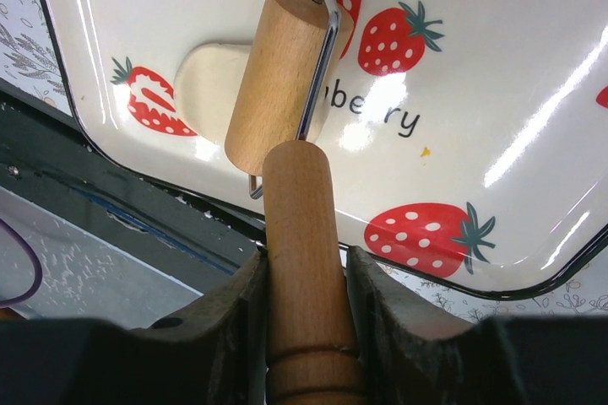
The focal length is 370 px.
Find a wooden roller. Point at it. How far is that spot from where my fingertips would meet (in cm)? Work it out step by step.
Where the fingertips would meet: pixel (312, 251), depth: about 14.9 cm
Wooden roller: pixel (295, 18), depth: about 14.8 cm
Ahead = object depth - fingertip depth = 14.8 - 14.9 = -0.1 cm
Right of the fingertips: about -0.7 cm
Down from the fingertips: about -9.5 cm
Straight-line distance = sqrt(ahead^2 + right^2 + down^2) = sqrt((-0.1)^2 + (-0.7)^2 + (-9.5)^2) = 9.5 cm
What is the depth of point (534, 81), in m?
0.178
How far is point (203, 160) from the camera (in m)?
0.275
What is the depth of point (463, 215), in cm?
23.9
